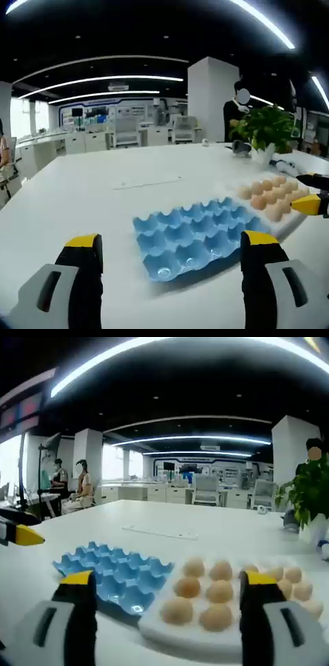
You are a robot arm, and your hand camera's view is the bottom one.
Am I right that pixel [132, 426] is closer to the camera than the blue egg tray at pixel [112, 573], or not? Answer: No.
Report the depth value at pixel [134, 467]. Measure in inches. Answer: About 225 inches.
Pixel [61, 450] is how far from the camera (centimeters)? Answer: About 369 centimeters.
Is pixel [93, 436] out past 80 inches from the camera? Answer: Yes.
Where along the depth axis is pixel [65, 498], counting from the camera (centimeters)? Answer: About 216 centimeters.
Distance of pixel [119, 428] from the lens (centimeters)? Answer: About 399 centimeters.
